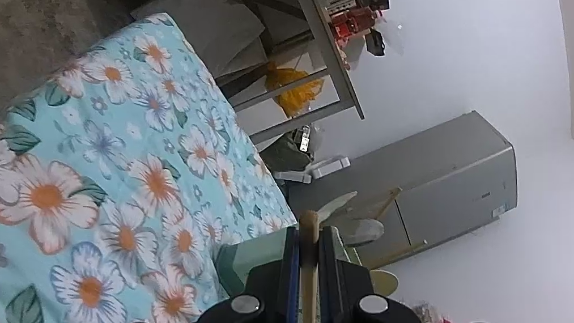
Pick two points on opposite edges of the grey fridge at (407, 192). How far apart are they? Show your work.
Physical span ≈ 83.9 cm
Edges: (388, 144), (430, 248)
Apparent span = √((430 − 388)² + (248 − 144)²) = 112 px
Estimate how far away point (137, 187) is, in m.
0.259
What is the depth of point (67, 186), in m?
0.183
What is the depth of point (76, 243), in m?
0.175
